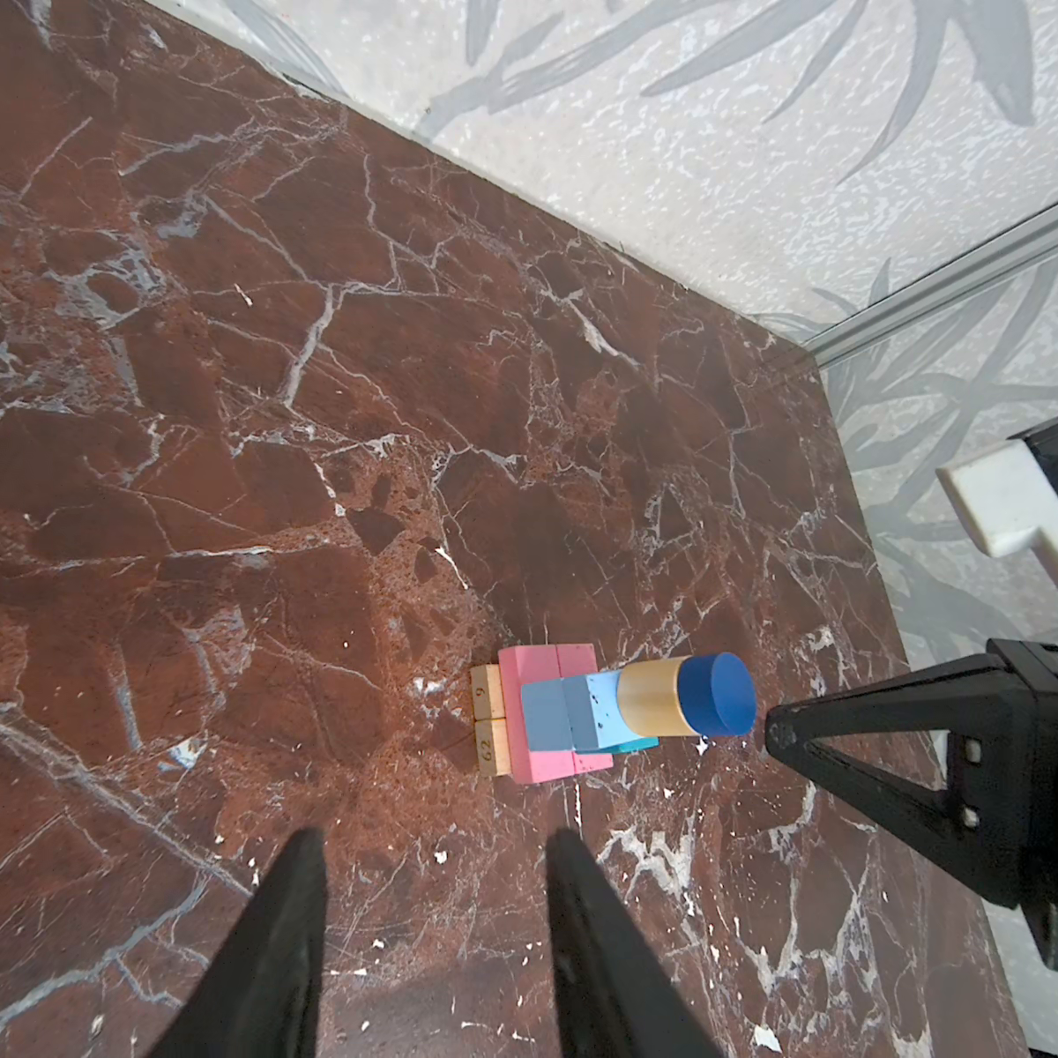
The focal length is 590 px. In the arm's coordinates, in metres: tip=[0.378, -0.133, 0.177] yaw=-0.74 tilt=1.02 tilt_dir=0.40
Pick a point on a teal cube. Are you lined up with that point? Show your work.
Teal cube: pixel (631, 746)
Spot straight below the gripper: (187, 838)
Gap right in the picture ~ 0.175 m
Gap up in the picture ~ 0.032 m
Picture right, in the arm's axes = (cos(yaw), sin(yaw)) = (cos(-0.74), sin(-0.74)) = (0.738, -0.674)
Picture up, in the arm's axes = (-sin(yaw), cos(yaw)) = (0.674, 0.738)
Move = gap right * picture right + gap up * picture up = 0.175 * (0.738, -0.674) + 0.032 * (0.674, 0.738) = (0.151, -0.094) m
Target = tip + move = (0.378, -0.133) + (0.151, -0.094) = (0.529, -0.227) m
Length of the move = sqrt(0.151**2 + (-0.094)**2) = 0.178 m
Lined up (within 0.02 m)? 0.178 >= 0.02, so no
